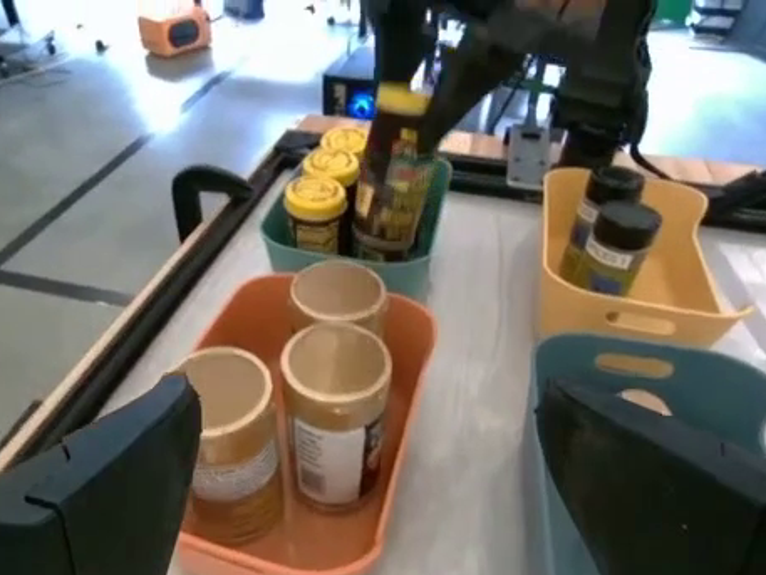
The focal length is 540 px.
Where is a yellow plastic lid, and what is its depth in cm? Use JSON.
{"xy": [315, 198], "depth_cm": 42.3}
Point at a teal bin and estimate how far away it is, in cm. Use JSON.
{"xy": [721, 394], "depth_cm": 33.9}
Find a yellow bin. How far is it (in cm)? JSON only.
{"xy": [669, 312], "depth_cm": 36.9}
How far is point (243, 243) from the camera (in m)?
0.57
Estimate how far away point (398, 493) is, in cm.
35.1
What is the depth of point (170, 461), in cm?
8.7
